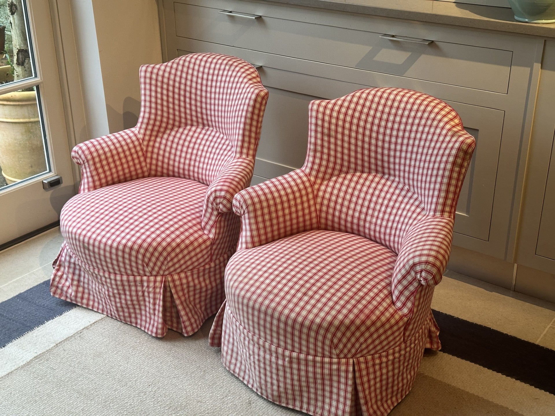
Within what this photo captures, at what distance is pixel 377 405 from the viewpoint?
1777 mm

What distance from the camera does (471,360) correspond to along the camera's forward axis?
2047 mm

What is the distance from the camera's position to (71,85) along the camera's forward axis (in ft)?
8.96

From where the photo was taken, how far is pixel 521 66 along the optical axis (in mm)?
2014

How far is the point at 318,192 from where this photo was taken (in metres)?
2.06

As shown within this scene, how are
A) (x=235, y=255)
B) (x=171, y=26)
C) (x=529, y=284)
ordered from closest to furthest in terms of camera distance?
(x=235, y=255), (x=529, y=284), (x=171, y=26)

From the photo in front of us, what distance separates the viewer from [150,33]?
9.36 ft

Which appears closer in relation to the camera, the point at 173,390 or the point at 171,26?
the point at 173,390

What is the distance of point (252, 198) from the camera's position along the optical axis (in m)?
1.93

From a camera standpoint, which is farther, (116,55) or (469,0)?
(116,55)

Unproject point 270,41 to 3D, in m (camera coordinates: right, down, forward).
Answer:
(-0.03, -0.69, 2.56)

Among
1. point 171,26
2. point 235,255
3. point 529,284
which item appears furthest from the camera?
point 171,26

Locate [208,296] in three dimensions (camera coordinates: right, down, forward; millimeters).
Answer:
(-242, 313, 2182)

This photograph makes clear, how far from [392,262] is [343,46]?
94cm

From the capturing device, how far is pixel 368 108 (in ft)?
6.48

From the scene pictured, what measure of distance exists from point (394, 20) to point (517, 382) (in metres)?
1.30

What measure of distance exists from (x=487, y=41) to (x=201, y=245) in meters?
1.17

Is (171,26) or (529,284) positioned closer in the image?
(529,284)

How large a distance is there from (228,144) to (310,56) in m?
0.50

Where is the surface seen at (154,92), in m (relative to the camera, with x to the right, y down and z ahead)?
(-0.49, -0.46, 2.44)

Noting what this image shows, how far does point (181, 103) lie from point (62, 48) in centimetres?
65

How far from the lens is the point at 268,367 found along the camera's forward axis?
1802 millimetres

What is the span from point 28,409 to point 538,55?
1.93 metres
